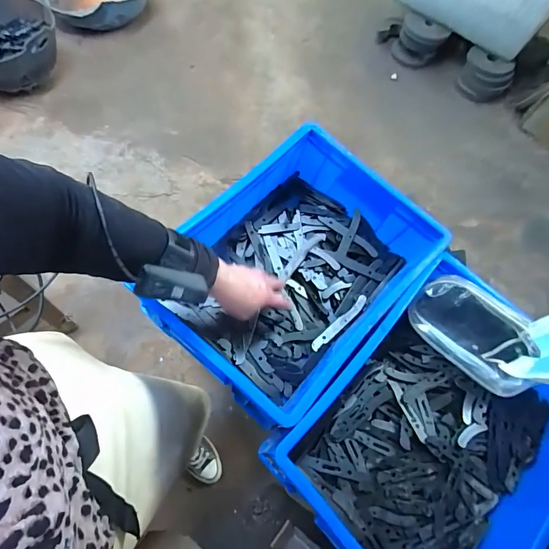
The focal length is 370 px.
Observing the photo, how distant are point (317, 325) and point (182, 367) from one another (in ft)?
2.349

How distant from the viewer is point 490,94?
1824 mm

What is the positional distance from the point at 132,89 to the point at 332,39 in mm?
981

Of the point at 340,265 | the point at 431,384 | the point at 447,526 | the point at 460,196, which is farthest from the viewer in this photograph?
the point at 460,196

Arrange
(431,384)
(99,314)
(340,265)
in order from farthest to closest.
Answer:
(99,314) → (340,265) → (431,384)

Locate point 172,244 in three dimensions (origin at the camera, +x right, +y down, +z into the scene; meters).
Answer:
(-0.110, -0.032, 0.393)

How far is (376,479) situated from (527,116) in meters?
1.871

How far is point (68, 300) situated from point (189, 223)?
950 millimetres

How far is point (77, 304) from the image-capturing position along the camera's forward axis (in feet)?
4.138

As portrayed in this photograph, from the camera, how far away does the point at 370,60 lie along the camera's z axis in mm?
1887

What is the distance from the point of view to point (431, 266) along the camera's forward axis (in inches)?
23.56

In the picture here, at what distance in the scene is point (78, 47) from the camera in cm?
170.3

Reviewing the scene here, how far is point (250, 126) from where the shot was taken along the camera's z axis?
1696mm

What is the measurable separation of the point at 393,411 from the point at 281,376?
0.178m

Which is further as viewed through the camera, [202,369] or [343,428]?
[202,369]

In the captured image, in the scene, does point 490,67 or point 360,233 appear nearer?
point 360,233

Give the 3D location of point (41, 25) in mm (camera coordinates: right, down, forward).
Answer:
(-914, -967, 1442)

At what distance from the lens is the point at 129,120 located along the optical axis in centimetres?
162.2

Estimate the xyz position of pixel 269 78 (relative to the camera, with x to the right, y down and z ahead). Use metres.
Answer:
(-0.034, -0.914, 1.812)

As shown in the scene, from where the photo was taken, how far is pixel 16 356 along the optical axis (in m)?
0.262

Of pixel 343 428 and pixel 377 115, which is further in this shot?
pixel 377 115

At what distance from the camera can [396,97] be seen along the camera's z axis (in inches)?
72.48

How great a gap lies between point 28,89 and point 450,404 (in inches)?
72.78
